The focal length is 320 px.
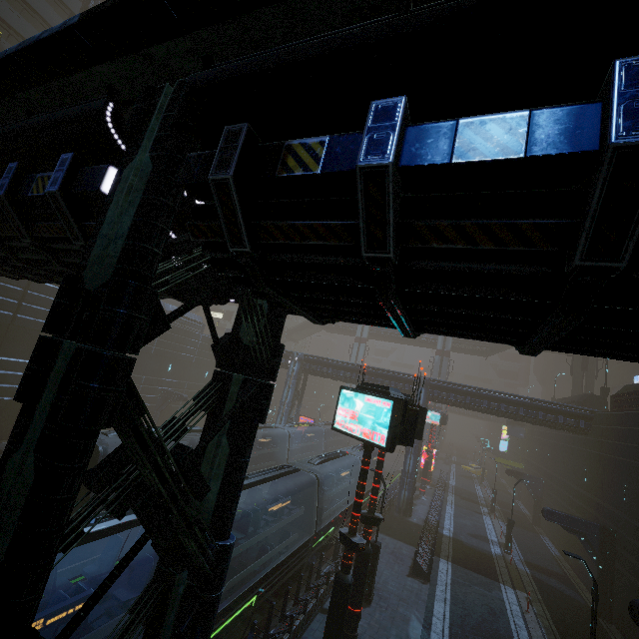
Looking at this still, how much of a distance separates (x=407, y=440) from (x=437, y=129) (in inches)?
353

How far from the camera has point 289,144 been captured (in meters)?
2.64

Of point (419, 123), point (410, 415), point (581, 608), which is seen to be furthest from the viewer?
point (581, 608)

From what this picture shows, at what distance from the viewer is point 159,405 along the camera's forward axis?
34.8 m

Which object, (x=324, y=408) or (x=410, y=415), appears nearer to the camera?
(x=410, y=415)

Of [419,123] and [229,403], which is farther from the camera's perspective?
[229,403]

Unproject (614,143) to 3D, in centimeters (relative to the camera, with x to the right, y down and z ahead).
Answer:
(146, -87, 158)

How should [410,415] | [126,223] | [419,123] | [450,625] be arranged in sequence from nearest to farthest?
1. [419,123]
2. [126,223]
3. [410,415]
4. [450,625]

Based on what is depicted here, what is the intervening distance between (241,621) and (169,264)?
1277cm

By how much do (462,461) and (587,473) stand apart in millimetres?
52688

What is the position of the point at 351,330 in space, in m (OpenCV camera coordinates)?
(6.17, 2.18, 60.78)

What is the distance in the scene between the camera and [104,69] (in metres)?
3.65

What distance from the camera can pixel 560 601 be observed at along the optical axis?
19.3 metres

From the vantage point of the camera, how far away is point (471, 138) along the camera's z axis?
6.63 ft

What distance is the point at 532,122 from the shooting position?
6.23 feet

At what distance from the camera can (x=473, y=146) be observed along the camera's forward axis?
6.57 feet

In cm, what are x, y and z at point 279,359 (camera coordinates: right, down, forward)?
(-66, 66, 521)

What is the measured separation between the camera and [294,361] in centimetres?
3578

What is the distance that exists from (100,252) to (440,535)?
30694 millimetres

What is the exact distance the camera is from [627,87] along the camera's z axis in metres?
1.63

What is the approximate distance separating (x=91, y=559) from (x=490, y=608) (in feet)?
63.7

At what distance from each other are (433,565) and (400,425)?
17.4 meters
